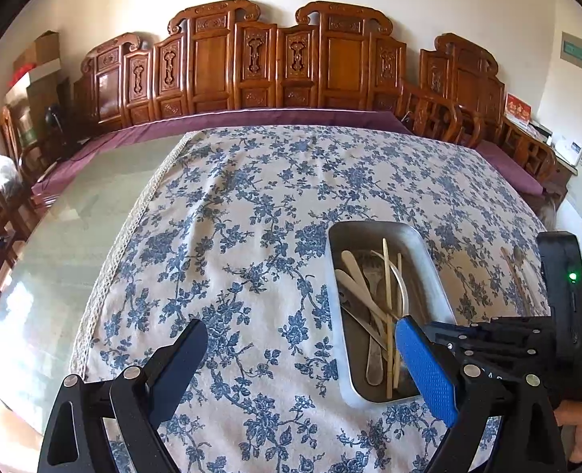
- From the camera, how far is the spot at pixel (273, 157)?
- about 0.529 m
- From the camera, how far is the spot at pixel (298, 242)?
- about 0.351 m
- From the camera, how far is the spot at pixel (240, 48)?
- about 1.025 m
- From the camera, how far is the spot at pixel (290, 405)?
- about 0.197 m
